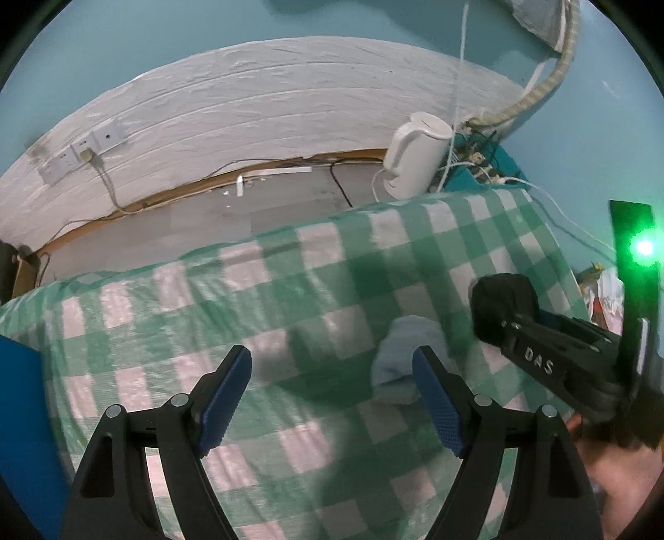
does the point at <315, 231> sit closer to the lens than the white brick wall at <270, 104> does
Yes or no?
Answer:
yes
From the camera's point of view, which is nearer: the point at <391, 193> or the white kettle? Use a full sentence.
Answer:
Comparing how far the point at <391, 193> and the white kettle are from the camera, the nearer is the white kettle.
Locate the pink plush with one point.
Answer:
I'd need a view that shows the pink plush, and this one doesn't.
